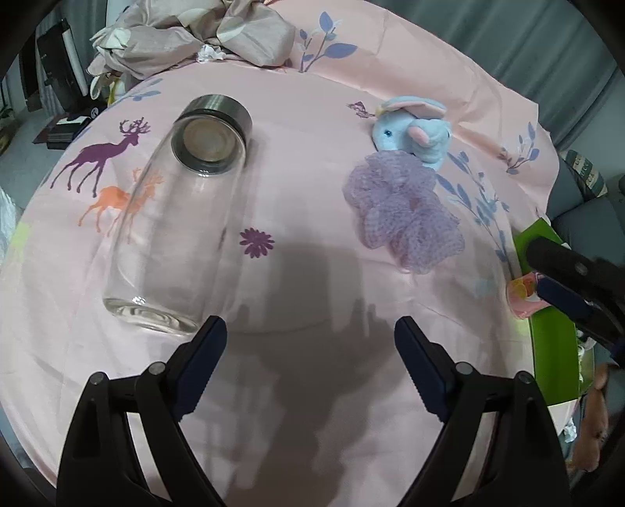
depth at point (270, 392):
12.3cm
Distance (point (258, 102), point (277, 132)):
6.9cm
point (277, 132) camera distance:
23.0cm
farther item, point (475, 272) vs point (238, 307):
point (475, 272)
